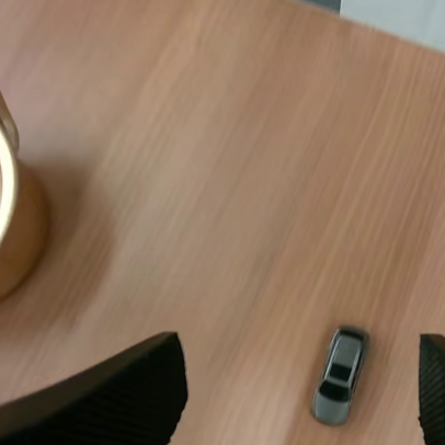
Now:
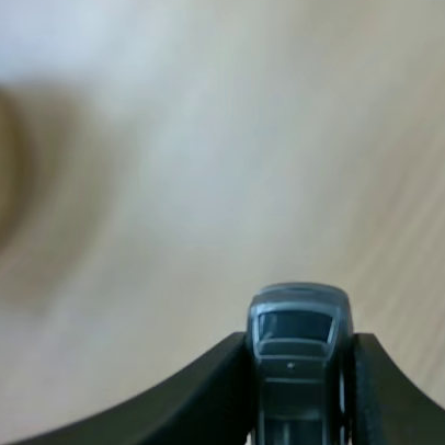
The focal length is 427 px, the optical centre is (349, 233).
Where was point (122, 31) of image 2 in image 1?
[116, 117]
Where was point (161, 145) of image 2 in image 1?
[157, 191]
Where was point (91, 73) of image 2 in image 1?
[94, 149]
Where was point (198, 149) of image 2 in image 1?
[187, 190]
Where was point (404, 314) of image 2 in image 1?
[353, 276]
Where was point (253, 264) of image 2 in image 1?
[240, 263]
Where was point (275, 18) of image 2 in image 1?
[230, 98]
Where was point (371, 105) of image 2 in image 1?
[305, 146]
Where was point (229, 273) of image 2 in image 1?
[223, 272]
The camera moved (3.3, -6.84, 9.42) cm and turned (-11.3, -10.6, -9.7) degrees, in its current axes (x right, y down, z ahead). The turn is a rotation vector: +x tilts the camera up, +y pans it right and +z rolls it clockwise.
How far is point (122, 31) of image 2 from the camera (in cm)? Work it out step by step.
In image 1: (116, 117)
Lens distortion: small
With the camera's turn undone = (116, 117) rotated by (11.3, 10.6, 9.7) degrees = (225, 1)
Parallax in x = 225 - 122 = 103 px
Pixels from centre = 225 - 349 = -124 px
Depth = (focal length * move right - pixels from centre * move ahead) / parallax = (427 * 3.3 - (-124) * 9.42) / 103 = (1409.1 - (-1168.08)) / 103 = 2577.18 / 103 = 25.0 cm
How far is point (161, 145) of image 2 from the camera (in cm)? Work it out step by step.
In image 1: (157, 191)
Lens distortion: small
With the camera's turn undone = (157, 191) rotated by (11.3, 10.6, 9.7) degrees = (256, 83)
Parallax in x = 256 - 161 = 95 px
Pixels from centre = 256 - 349 = -93 px
Depth = (focal length * move right - pixels from centre * move ahead) / parallax = (427 * 3.3 - (-93) * 9.42) / 95 = (1409.1 - (-876.06)) / 95 = 2285.16 / 95 = 24.1 cm
